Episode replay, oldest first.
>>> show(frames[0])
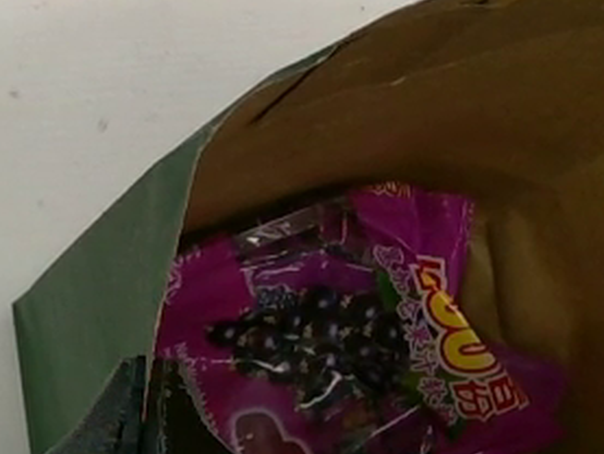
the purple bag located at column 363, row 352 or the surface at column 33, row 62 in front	purple bag located at column 363, row 352
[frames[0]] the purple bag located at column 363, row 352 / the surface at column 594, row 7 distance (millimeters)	167
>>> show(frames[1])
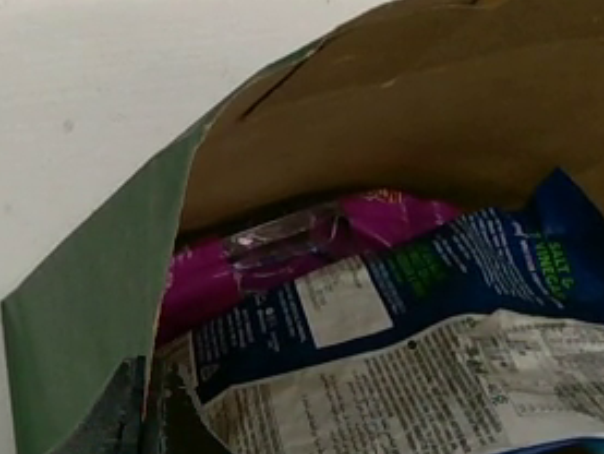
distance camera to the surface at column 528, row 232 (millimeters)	323
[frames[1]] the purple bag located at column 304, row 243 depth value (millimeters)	319
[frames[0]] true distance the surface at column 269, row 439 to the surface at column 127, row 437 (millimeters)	234
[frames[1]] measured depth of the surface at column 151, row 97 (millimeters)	411
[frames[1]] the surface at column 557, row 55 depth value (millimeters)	228
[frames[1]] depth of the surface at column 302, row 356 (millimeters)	300
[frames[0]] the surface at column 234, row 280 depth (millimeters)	333
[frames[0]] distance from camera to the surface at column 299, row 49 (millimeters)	446
